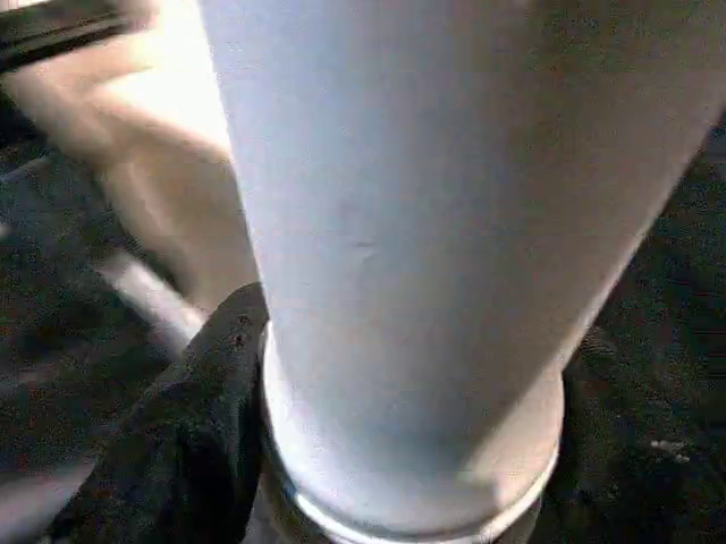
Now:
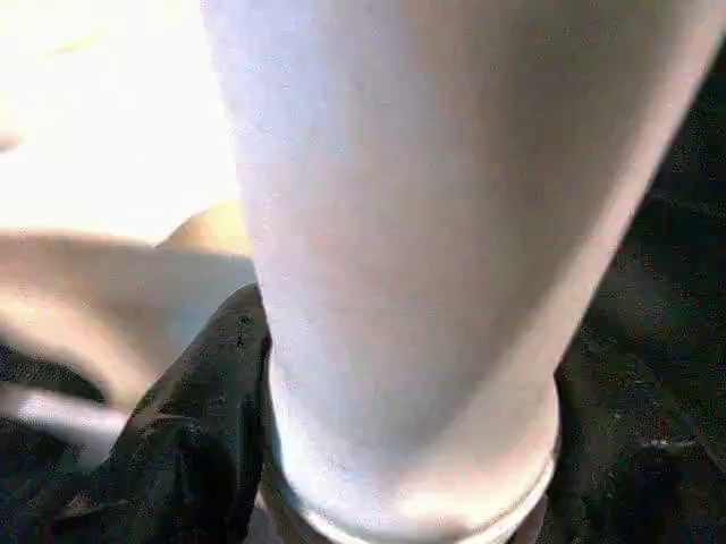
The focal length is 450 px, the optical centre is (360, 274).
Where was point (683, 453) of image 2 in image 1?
on the gripper
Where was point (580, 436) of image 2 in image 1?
on the gripper
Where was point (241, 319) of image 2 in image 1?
on the gripper
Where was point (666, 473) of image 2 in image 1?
on the gripper
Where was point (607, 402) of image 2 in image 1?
on the gripper
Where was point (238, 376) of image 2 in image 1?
on the gripper
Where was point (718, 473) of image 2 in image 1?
on the gripper
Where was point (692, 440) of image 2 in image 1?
on the gripper
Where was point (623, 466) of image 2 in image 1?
on the gripper
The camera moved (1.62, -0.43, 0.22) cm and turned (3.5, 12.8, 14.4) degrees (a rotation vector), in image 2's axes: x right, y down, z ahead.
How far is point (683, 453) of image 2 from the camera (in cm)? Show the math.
Match in image 1: it moves with the camera, so can't triangulate
Depth by eye: about 5.9 cm
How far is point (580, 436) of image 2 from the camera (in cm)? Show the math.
Match in image 1: it moves with the camera, so can't triangulate
Depth by eye: about 6.8 cm
